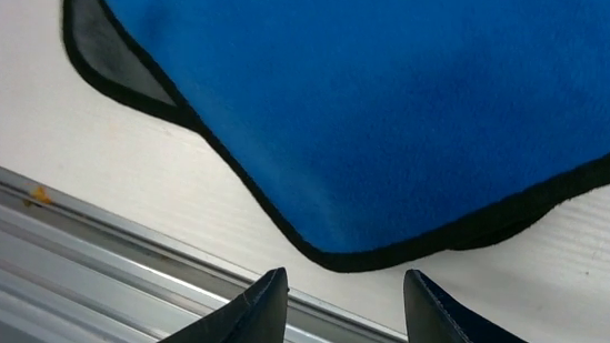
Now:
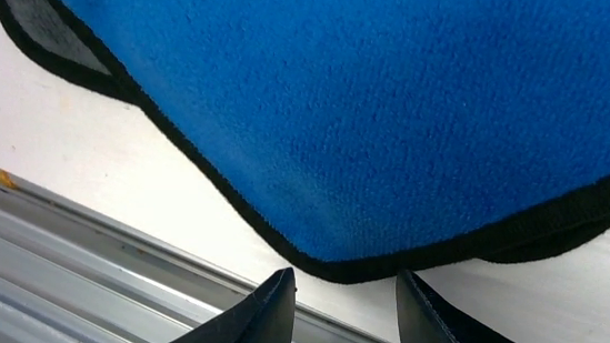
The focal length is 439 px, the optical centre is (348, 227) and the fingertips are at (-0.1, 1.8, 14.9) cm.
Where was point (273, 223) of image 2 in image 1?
[286, 215]
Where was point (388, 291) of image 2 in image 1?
[375, 279]
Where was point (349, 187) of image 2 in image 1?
[345, 188]
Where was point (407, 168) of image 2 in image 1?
[390, 174]
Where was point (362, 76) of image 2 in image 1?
[362, 106]
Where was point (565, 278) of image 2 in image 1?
[512, 263]
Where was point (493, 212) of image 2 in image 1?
[451, 212]
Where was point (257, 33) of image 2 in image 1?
[283, 69]
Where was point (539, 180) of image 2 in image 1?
[484, 188]
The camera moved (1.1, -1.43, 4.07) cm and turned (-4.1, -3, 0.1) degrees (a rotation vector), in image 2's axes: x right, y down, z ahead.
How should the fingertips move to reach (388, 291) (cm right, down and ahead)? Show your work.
In image 1: (375, 279)
Lens distortion: small
Corrected for the turn = (375, 279) rotated by (4.1, 3, -0.1) degrees = (398, 247)
Parallax in y = 247 - 291 = -44 px
Pixels from centre = 247 - 227 = 20 px
Depth = (focal length × move down - pixels from centre × move ahead) / parallax = (439 × (-1.43) - 20 × 4.07) / (-44) = (-627.77 - 81.4) / (-44) = -709.17 / (-44) = 16.1 cm
Right of the camera = (x - centre x) × depth / focal length = (388 - 348) × 16.1 / 439 = 1.5 cm
Down from the camera = (y - centre y) × depth / focal length = (291 - 227) × 16.1 / 439 = 2.3 cm
Offset = (right, down, depth) - fingertips = (1.5, 2.3, 16.1) - (-0.1, 1.8, 14.9) = (1.6, 0.5, 1.2) cm
Is that point where the fingertips would close? maybe
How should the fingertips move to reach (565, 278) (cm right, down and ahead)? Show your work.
In image 1: (512, 263)
Lens distortion: small
Corrected for the turn = (512, 263) rotated by (4.1, 3, -0.1) degrees = (538, 232)
Parallax in y = 232 - 278 = -46 px
Pixels from centre = 232 - 227 = 5 px
Depth = (focal length × move down - pixels from centre × move ahead) / parallax = (439 × (-1.43) - 5 × 4.07) / (-46) = (-627.77 - 20.35) / (-46) = -648.12 / (-46) = 14.1 cm
Right of the camera = (x - centre x) × depth / focal length = (565 - 348) × 14.1 / 439 = 7.0 cm
Down from the camera = (y - centre y) × depth / focal length = (278 - 227) × 14.1 / 439 = 1.6 cm
Offset = (right, down, depth) - fingertips = (7.0, 1.6, 14.1) - (-0.1, 1.8, 14.9) = (7.1, -0.2, -0.8) cm
Is that point where the fingertips would close? no
